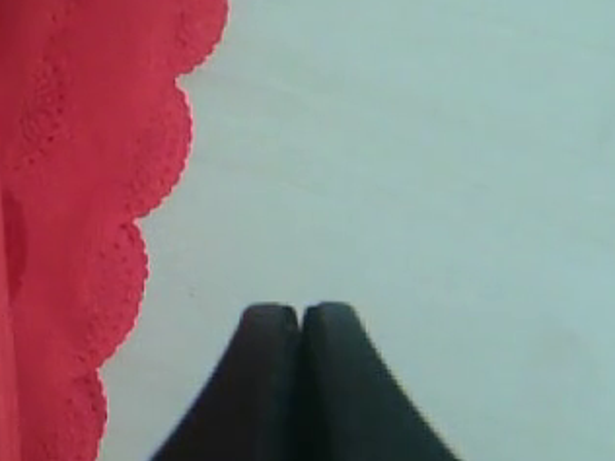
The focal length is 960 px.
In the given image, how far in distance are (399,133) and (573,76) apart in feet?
0.17

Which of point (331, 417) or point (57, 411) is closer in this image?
point (331, 417)

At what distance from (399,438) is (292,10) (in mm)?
177

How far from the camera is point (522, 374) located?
0.856 ft

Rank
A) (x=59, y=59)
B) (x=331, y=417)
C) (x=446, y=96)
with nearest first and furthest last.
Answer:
1. (x=331, y=417)
2. (x=59, y=59)
3. (x=446, y=96)

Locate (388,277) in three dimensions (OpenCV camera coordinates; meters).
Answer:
(0.021, 0.012, 0.254)

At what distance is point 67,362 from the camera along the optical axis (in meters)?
0.24

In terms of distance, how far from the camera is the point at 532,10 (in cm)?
25.9

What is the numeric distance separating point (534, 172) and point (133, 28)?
11.3cm

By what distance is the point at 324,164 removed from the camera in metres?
0.25

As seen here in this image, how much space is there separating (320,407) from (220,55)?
0.539ft

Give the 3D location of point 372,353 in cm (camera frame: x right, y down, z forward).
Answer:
(0.7, 1.3, 10.5)

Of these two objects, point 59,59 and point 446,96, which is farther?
point 446,96

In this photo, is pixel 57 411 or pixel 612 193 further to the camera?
pixel 612 193

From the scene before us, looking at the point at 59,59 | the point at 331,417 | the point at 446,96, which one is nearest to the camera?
the point at 331,417

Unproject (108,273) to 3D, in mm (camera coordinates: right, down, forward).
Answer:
(-49, 10, 239)

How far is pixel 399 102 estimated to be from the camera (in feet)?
0.83

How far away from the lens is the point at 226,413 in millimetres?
92

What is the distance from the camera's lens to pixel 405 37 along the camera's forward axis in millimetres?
253

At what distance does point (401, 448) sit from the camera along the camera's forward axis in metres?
0.09

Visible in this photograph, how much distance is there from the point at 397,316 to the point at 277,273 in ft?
0.11

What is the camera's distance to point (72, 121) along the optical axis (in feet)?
0.78

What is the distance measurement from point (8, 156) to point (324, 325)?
0.15m
